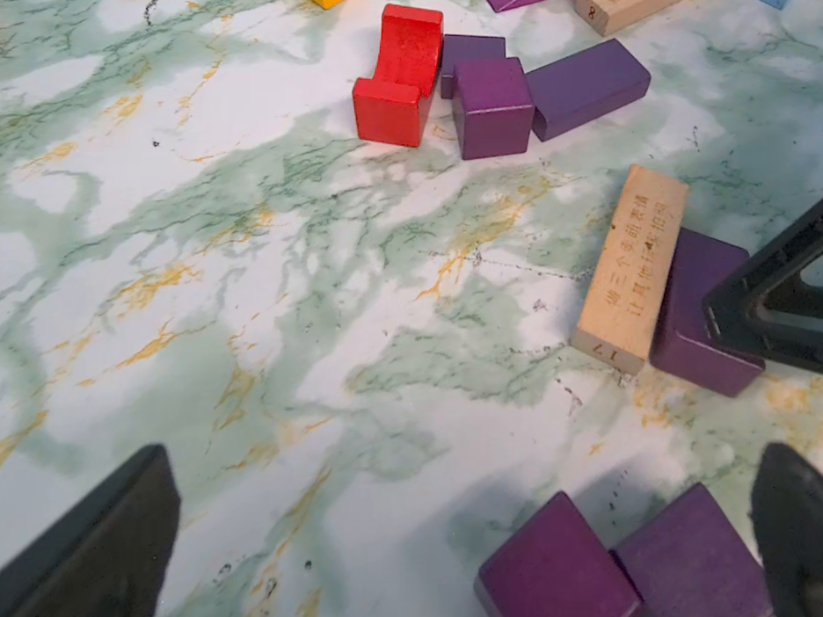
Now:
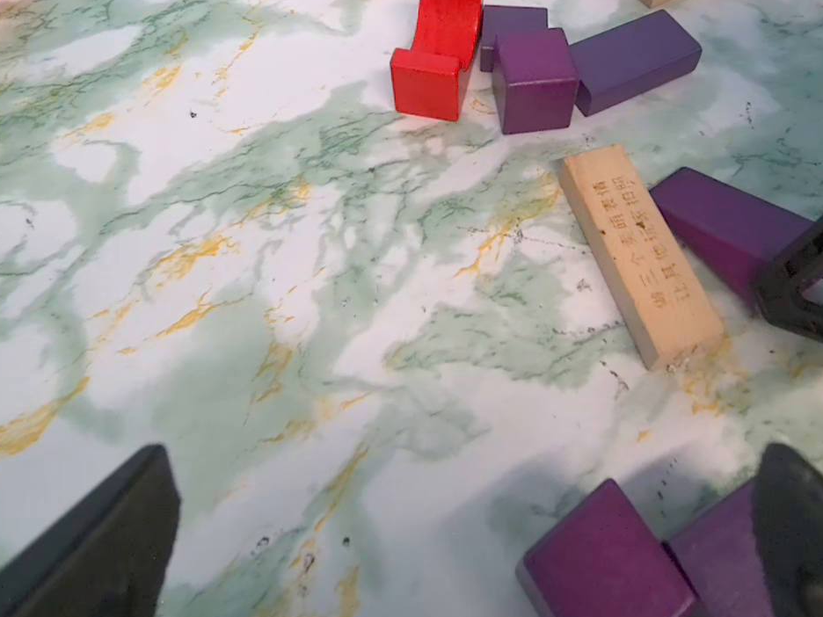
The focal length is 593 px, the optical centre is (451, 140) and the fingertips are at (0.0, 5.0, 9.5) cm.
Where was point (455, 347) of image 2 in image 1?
[415, 369]
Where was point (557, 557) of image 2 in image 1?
[510, 569]
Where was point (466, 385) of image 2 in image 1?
[426, 406]
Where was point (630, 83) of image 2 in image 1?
[584, 109]
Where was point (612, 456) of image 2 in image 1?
[566, 470]
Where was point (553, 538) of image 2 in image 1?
[507, 551]
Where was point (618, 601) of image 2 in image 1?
[569, 609]
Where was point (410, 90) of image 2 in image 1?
[372, 118]
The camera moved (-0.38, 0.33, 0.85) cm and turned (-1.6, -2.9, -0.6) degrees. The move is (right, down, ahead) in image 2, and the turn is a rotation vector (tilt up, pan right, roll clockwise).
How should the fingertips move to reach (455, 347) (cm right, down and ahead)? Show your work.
Match in image 1: (415, 369)
Lens distortion: small, but non-square pixels can throw off triangulation
Depth by eye ≈ 20.0 cm
Right of the camera ≈ 0.1 cm
Down from the camera ≈ 6.6 cm
Offset = (right, down, depth) − fingertips = (0.1, 6.6, 20.0) − (0.0, 5.0, 9.5) = (0.1, 1.6, 10.5) cm
Is that point where the fingertips would close? no
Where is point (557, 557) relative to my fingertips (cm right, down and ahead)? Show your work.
Match in image 1: (510, 569)
Lens distortion: small
Corrected for the turn = (510, 569) rotated by (1.6, 2.9, 0.6) degrees = (535, 547)
Disparity in x = 535 − 557 = -22 px
Pixels from centre = 535 − 451 = 84 px
Depth = (focal length × move right − pixels from centre × move ahead) ÷ disparity = (593 × (-0.38) − 84 × 0.85) ÷ (-22) = (-225.34 − 71.4) ÷ (-22) = -296.74 ÷ (-22) = 13.5 cm
Right of the camera ≈ 2.4 cm
Down from the camera ≈ 8.9 cm
Offset = (right, down, depth) − fingertips = (2.4, 8.9, 13.5) − (0.0, 5.0, 9.5) = (2.4, 3.9, 4.0) cm
Is that point where the fingertips would close? no
